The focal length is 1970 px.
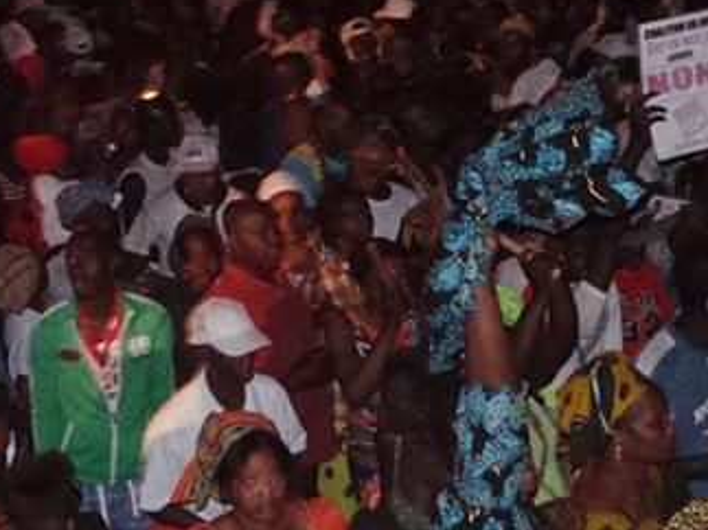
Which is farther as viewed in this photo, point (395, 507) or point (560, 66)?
point (560, 66)

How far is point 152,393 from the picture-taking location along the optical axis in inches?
263

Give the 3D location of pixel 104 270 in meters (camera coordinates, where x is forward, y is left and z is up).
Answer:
(6.67, 0.85, -0.02)

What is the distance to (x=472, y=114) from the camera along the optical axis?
10395mm

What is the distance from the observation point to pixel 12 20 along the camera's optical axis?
1423cm

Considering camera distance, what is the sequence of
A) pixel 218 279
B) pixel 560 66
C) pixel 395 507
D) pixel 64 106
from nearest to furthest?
pixel 395 507, pixel 218 279, pixel 64 106, pixel 560 66

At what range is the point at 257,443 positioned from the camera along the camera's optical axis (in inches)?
205

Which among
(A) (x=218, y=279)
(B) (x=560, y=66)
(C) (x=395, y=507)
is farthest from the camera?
(B) (x=560, y=66)

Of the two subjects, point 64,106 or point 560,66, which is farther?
point 560,66

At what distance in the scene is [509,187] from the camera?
5.25m

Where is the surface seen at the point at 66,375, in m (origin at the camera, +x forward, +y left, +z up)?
(6.64, 0.97, -0.38)

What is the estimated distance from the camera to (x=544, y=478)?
573cm

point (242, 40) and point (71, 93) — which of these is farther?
point (242, 40)

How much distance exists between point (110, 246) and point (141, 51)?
605cm

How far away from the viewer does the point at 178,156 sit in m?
8.85

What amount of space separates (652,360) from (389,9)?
7.61 meters

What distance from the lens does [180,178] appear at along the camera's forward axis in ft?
27.9

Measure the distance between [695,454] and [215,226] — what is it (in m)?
2.61

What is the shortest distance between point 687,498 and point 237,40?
8.17 metres

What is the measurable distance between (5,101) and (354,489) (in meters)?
4.60

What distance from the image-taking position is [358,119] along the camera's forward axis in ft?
29.7

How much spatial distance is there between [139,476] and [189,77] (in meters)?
4.29

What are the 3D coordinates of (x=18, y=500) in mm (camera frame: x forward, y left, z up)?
(5090, 869, -612)
